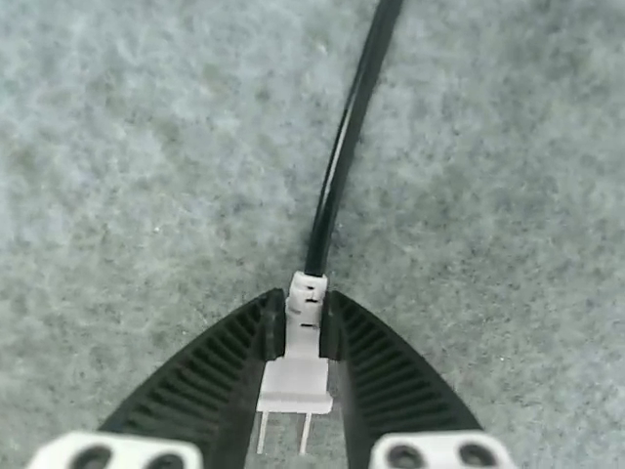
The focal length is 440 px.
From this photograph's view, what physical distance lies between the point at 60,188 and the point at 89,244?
0.016 meters

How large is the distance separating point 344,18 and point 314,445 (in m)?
0.129

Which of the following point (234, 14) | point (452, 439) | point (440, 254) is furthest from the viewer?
point (440, 254)

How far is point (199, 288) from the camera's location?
12.4cm

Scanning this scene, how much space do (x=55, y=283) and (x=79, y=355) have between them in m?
0.022

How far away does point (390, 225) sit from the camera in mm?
126

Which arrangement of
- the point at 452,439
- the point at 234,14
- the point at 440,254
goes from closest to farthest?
the point at 452,439
the point at 234,14
the point at 440,254

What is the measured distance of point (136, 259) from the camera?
11.9 cm

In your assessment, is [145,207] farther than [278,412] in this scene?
No

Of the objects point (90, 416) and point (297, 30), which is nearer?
point (297, 30)

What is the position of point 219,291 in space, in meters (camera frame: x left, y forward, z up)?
(0.029, 0.125, -0.016)

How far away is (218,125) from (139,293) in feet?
0.168

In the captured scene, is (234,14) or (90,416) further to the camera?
(90,416)

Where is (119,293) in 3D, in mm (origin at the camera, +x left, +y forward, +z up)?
(56, 121, -16)

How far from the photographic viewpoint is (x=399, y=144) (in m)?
0.118

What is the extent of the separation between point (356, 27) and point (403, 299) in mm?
77

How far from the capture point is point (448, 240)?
13.0cm

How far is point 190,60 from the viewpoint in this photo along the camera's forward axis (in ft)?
0.345

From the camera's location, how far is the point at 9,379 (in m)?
0.125

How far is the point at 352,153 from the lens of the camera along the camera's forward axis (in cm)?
11.7

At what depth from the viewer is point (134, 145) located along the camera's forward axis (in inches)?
4.32

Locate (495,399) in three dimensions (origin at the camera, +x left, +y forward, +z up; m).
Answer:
(-0.060, 0.152, -0.056)
